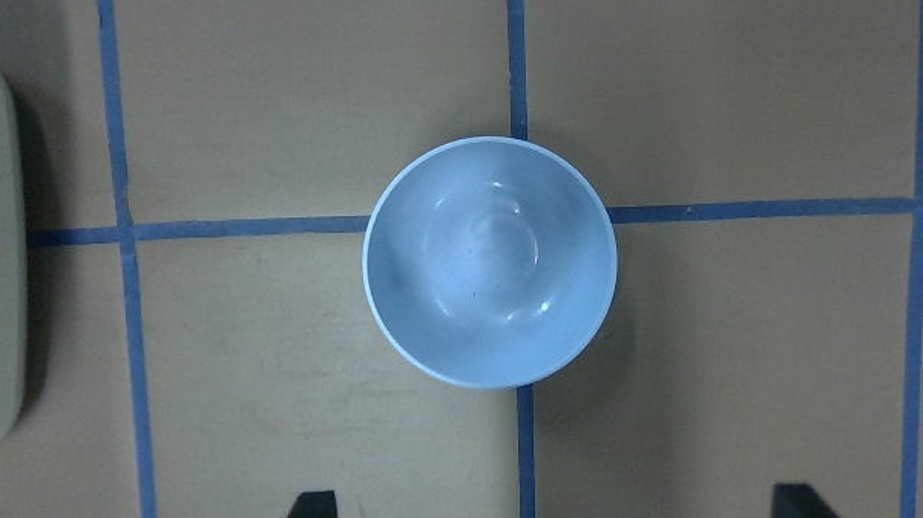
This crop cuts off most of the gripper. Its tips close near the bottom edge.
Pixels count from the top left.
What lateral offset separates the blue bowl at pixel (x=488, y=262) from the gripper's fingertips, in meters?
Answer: left by 0.018m
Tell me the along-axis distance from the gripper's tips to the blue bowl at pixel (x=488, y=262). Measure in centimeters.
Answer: 27.4cm
